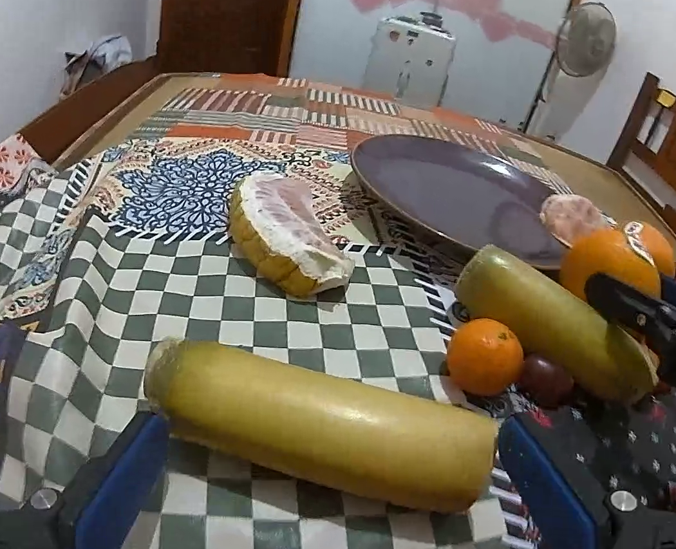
Range to the point at column 353, row 260?

20 cm.

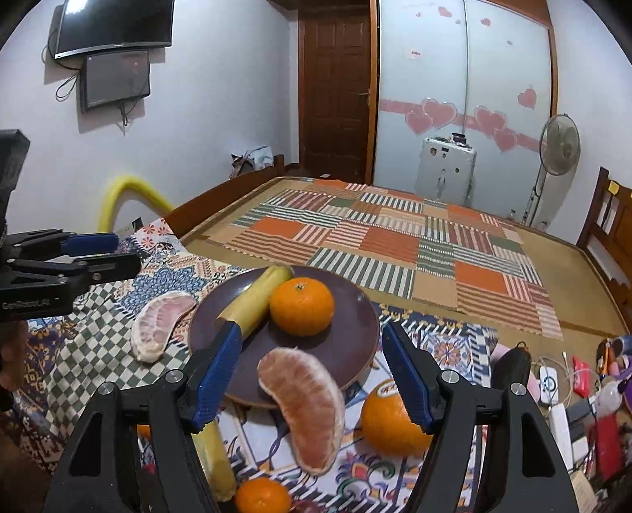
Range to the point at column 254, row 359?

22 cm.

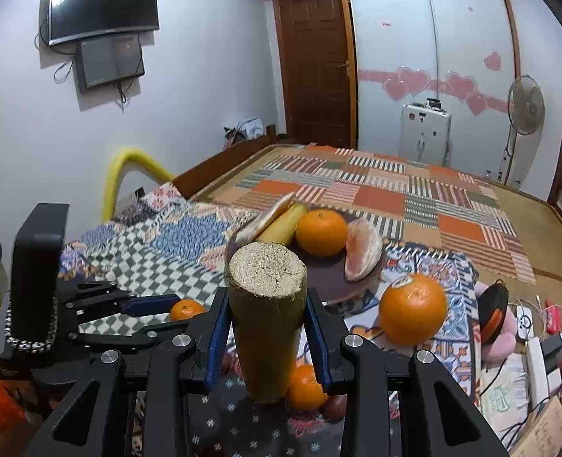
Range to the point at column 259, row 153?

129 cm.

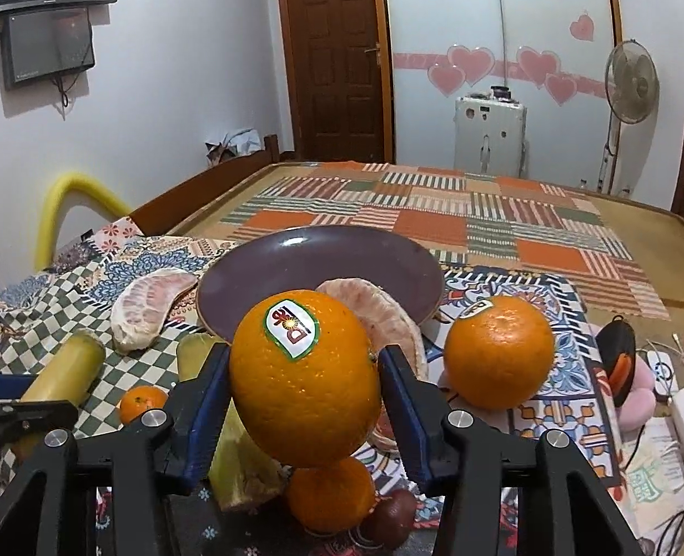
Range to the point at column 207, row 380?

9 cm.

